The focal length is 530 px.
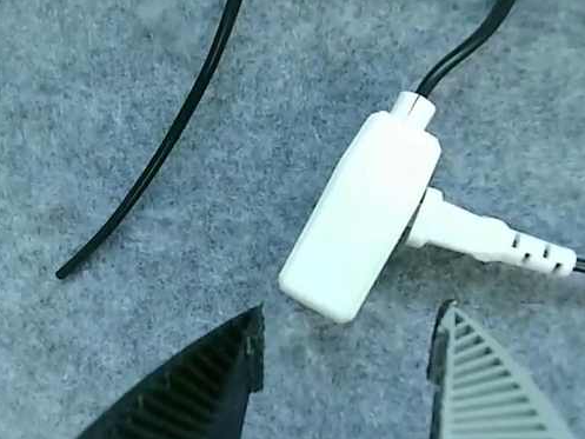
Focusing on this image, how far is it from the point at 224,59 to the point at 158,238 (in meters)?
0.07

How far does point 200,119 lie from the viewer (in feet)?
0.61

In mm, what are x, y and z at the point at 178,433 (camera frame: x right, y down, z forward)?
(-19, 36, 89)

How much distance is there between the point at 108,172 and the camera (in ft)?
0.65

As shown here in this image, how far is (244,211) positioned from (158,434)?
99mm

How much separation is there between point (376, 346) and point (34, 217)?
0.14m

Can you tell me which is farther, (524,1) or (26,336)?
(26,336)

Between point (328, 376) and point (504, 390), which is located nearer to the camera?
point (504, 390)

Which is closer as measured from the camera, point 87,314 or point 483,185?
point 483,185

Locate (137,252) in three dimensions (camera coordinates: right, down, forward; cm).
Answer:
(-5.6, 1.2, 19.3)

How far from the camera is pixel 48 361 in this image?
20.4 centimetres

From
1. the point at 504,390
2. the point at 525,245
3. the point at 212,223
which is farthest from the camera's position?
the point at 212,223

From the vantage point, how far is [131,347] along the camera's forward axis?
0.19 metres

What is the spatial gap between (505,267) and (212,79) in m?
0.11

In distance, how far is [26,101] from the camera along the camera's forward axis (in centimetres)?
21.3

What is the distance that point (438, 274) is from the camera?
159 millimetres

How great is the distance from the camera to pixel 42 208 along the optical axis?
0.683ft

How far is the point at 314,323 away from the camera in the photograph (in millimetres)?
170

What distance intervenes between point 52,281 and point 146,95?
80mm

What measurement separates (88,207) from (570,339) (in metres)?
0.17

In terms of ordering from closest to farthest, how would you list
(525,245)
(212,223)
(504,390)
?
(504,390) → (525,245) → (212,223)

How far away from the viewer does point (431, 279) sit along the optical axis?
0.525 feet

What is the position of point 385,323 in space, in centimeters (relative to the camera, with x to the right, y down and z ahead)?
(2.9, 3.2, 16.3)
